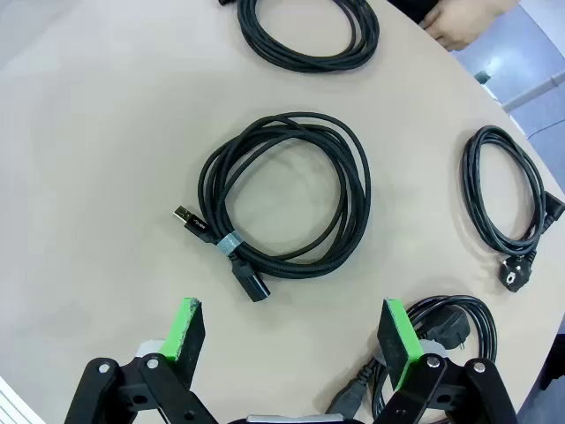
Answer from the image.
- Depth-wise, how much farther is the surface at x=131, y=197 than the surface at x=486, y=397?
- 171 millimeters.
- distance the surface at x=131, y=197 and the surface at x=250, y=294
- 124 millimeters.
- Not the pixel distance, the real one: how far is the surface at x=486, y=397 from the surface at x=68, y=183?
- 306 millimeters.
- Between the surface at x=407, y=358 and the surface at x=26, y=146, how far is it?
- 333 millimeters.
- depth from camera for the surface at x=407, y=358
- 95 millimeters.
